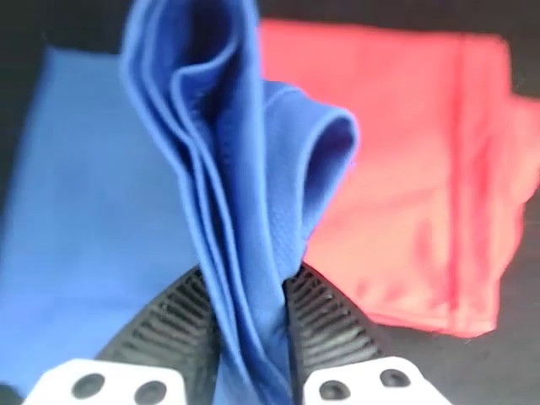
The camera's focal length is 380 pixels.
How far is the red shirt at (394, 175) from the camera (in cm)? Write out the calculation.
Physical span ≈ 16.1 cm
Edge pixels: (385, 323), (404, 32)
Span in the image = √((404 - 385)² + (323 - 32)²) = 292 px
Depth = focal length × physical span / span in the image = 380 × 16.1 / 292 = 21.0 cm
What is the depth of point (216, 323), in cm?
9.8
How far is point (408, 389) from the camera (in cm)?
7.5
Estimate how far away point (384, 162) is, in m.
0.213
